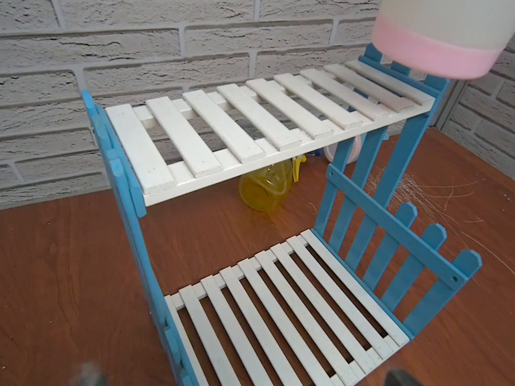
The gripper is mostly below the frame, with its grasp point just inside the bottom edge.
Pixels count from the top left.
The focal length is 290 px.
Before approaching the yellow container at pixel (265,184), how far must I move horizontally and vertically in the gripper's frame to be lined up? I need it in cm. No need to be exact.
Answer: Go 3 cm to the right and 10 cm down.
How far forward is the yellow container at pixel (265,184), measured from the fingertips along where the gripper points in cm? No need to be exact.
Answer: Estimated 43 cm.
